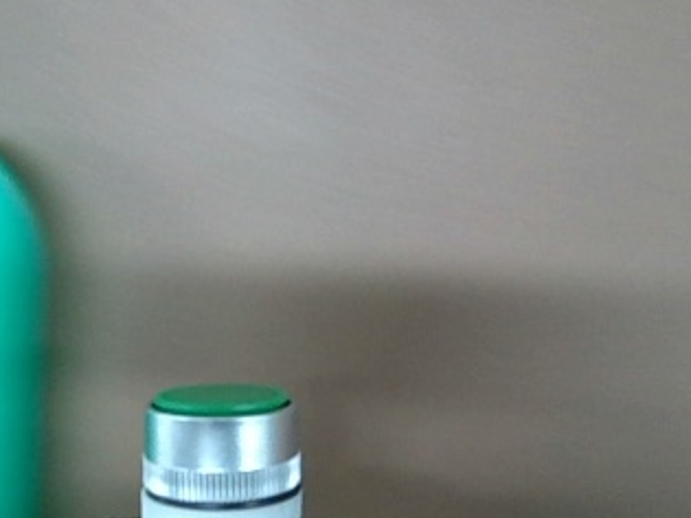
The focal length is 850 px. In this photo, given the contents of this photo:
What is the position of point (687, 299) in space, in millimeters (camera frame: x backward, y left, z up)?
(-222, -86, -10)

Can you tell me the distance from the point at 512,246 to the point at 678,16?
69 millimetres

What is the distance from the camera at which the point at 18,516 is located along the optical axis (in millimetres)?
222

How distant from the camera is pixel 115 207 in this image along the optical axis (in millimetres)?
216

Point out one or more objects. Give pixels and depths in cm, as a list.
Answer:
- green button (220, 462): 13.7 cm

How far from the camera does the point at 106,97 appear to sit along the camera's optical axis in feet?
0.70

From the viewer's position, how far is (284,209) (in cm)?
21.7

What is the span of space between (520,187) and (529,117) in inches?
0.69

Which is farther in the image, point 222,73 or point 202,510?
point 222,73

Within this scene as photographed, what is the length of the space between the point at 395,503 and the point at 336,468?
1.8 centimetres

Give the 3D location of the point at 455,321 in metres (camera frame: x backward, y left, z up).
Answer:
(-0.222, -0.028, -0.016)

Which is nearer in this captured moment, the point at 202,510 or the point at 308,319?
the point at 202,510

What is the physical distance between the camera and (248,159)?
21.6 cm

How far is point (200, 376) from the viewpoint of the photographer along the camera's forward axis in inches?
8.71

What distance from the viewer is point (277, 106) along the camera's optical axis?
214 millimetres

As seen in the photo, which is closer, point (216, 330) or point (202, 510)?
point (202, 510)

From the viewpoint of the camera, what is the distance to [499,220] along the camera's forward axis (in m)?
0.22

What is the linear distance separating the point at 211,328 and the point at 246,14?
0.264 ft
